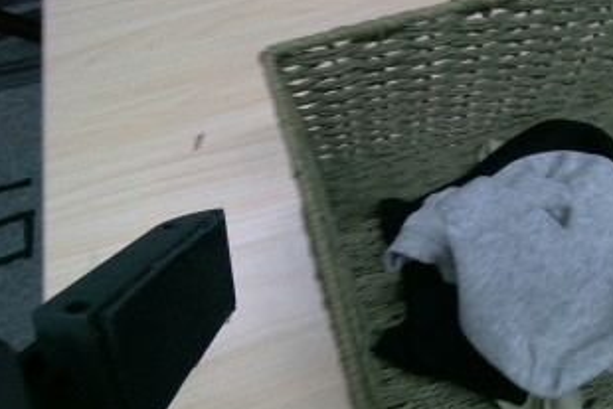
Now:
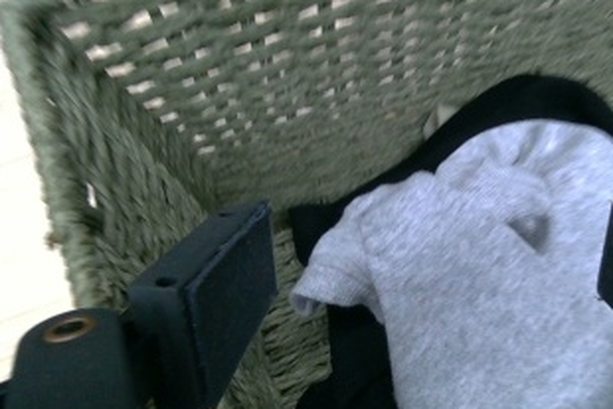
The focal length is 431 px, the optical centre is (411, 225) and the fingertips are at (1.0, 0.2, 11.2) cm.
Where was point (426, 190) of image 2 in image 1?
[485, 187]
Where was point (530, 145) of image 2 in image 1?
[557, 166]
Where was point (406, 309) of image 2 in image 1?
[471, 259]
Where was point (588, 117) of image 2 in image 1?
[599, 149]
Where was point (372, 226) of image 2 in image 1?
[449, 207]
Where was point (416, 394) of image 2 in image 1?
[477, 313]
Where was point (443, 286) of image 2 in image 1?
[497, 245]
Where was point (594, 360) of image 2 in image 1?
[599, 298]
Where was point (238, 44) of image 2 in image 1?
[371, 84]
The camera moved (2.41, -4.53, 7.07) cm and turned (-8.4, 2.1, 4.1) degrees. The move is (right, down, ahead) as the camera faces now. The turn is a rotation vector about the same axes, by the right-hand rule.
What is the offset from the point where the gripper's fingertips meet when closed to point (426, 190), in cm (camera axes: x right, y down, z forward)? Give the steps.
Match in image 1: (485, 187)
Lens distortion: small
Without the rotation = (485, 187) rotated by (8.4, -2.1, -4.1) degrees = (465, 118)
Parallax in y = 118 - 190 = -72 px
Pixels from centre = 118 - 225 = -107 px
Depth = (focal length * move down - pixels from centre * move ahead) / parallax = (431 * (-4.53) - (-107) * 7.07) / (-72) = (-1952.43 - (-756.49)) / (-72) = -1195.94 / (-72) = 16.6 cm
Right of the camera = (x - centre x) * depth / focal length = (426 - 411) * 16.6 / 431 = 0.6 cm
Down from the camera = (y - centre y) * depth / focal length = (190 - 225) * 16.6 / 431 = -1.3 cm
From the fingertips = (right, down, depth) - fingertips = (0.6, -1.3, 16.6) - (1.0, 0.2, 11.2) = (-0.4, -1.5, 5.4) cm
Between the fingers? no
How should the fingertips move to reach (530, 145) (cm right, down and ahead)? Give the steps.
Match in image 1: (557, 166)
Lens distortion: small
Without the rotation = (557, 166) rotated by (8.4, -2.1, -4.1) degrees = (537, 91)
Parallax in y = 91 - 145 = -54 px
Pixels from centre = 91 - 225 = -134 px
Depth = (focal length * move down - pixels from centre * move ahead) / parallax = (431 * (-4.53) - (-134) * 7.07) / (-54) = (-1952.43 - (-947.38)) / (-54) = -1005.05 / (-54) = 18.6 cm
Right of the camera = (x - centre x) * depth / focal length = (530 - 411) * 18.6 / 431 = 5.1 cm
Down from the camera = (y - centre y) * depth / focal length = (145 - 225) * 18.6 / 431 = -3.5 cm
From the fingertips = (right, down, depth) - fingertips = (5.1, -3.5, 18.6) - (1.0, 0.2, 11.2) = (4.1, -3.7, 7.4) cm
Between the fingers? no
